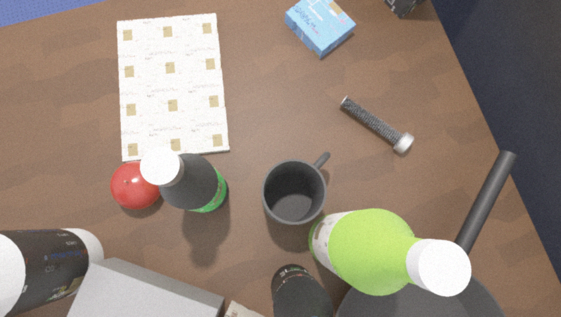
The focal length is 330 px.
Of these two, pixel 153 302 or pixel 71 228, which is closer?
pixel 153 302

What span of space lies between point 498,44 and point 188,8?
0.524 m

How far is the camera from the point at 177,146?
1.597 ft

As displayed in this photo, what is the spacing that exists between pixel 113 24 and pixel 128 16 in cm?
2.7

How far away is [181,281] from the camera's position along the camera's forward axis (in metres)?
0.461

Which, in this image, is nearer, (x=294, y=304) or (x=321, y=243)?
(x=294, y=304)

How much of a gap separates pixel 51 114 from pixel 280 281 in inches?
16.38

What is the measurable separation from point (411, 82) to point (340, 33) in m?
0.139

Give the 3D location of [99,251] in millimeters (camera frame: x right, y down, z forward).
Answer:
(-247, 127, 455)

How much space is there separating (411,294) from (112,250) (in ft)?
1.390

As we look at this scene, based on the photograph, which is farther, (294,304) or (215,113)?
(215,113)

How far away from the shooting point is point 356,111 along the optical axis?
0.498m

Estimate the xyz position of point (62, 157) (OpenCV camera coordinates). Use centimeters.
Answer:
(-31.8, -0.1, 48.7)

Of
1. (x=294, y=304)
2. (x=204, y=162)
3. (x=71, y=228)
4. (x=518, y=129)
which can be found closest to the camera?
(x=294, y=304)

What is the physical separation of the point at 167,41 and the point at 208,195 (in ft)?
0.975

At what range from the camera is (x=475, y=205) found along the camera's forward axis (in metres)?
0.448

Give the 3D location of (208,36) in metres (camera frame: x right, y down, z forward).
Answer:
(-0.114, -0.191, 0.522)

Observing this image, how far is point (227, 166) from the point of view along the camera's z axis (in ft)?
1.626

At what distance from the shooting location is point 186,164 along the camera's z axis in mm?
294

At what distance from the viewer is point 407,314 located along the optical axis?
0.464 m

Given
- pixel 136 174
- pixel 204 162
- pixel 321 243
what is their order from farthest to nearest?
pixel 136 174, pixel 321 243, pixel 204 162

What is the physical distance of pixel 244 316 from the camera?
0.413 metres

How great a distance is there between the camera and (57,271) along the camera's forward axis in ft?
1.180
